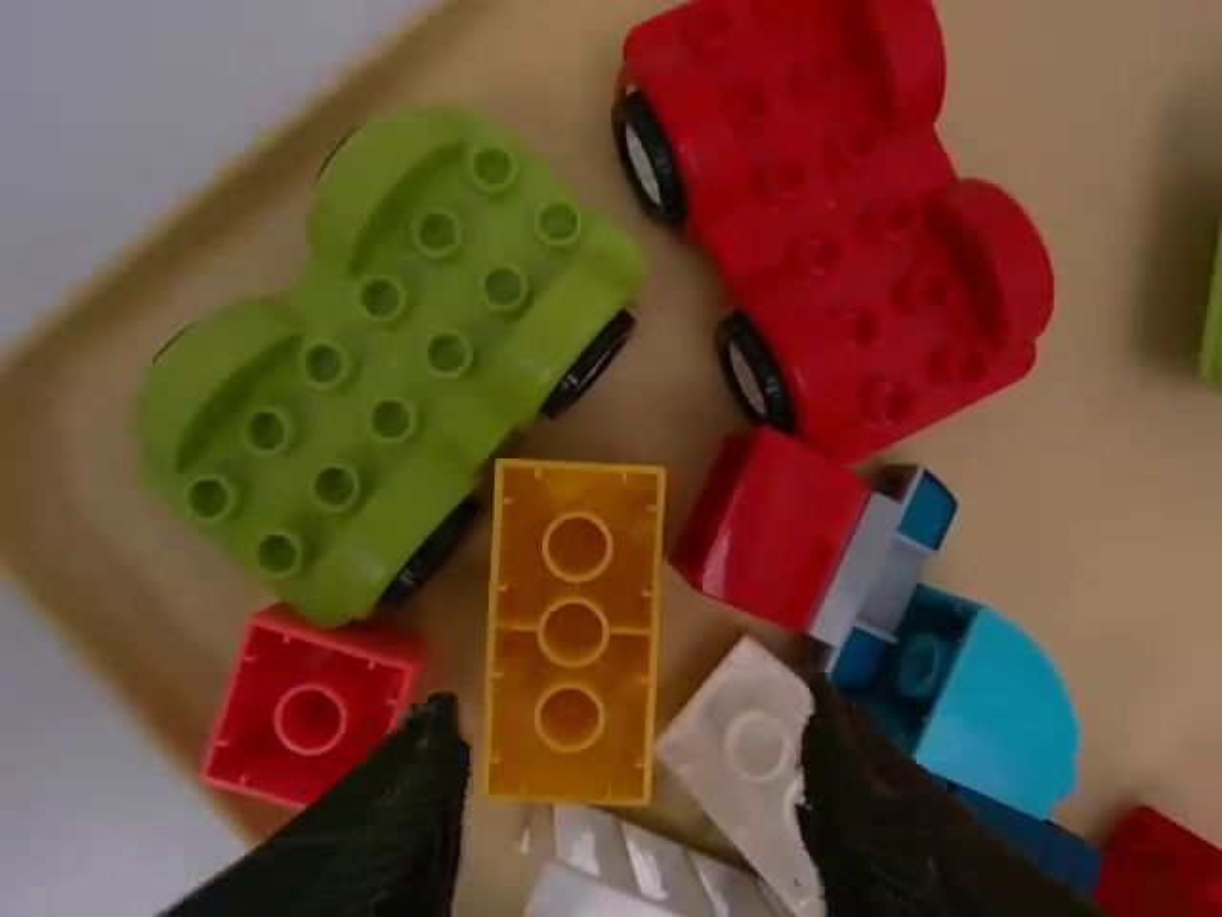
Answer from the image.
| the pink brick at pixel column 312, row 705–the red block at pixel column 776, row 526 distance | 10 centimeters |
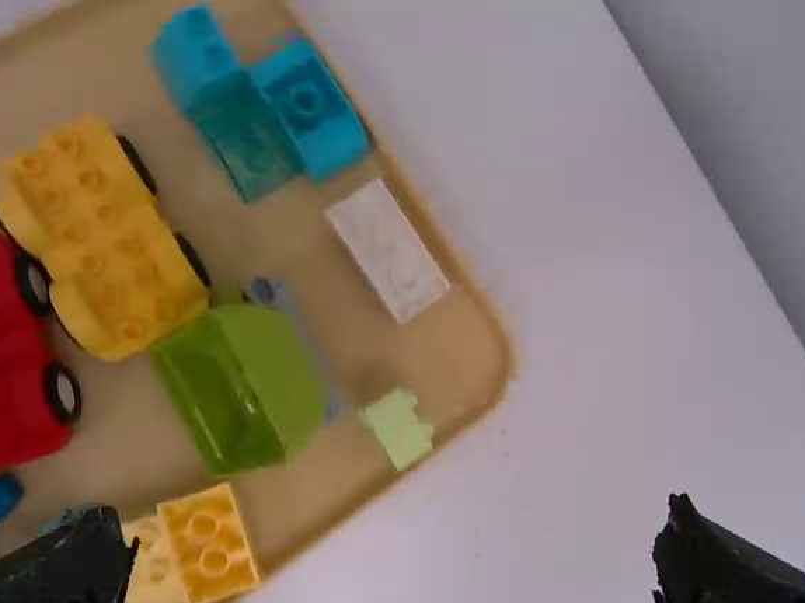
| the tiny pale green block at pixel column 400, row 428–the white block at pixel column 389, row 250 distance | 9 centimeters |
